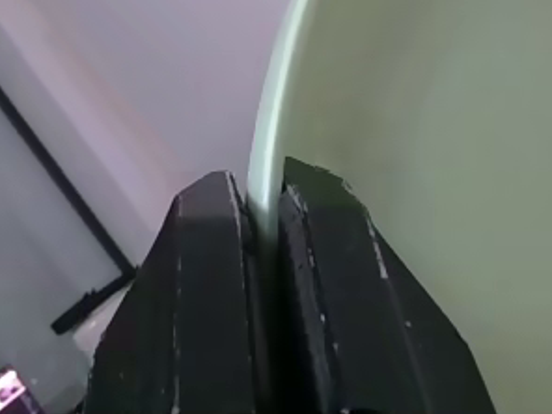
How far is point <299, 222> from me, looking through this camera?
7.9 cm
Along the viewing direction, how far away is point <407, 58>?
12.3 cm
How much more depth does point <353, 178> have than point <196, 299>?
4.7 cm
Estimate the distance from the camera to point <482, 66>.
13.2 cm
What's the distance to point <472, 66> from the camera position?
13.1 cm
How far away from the viewer does point <455, 27> sit?
12.9 cm
what is distance between point <196, 299> and point <299, 222>
1.5 cm
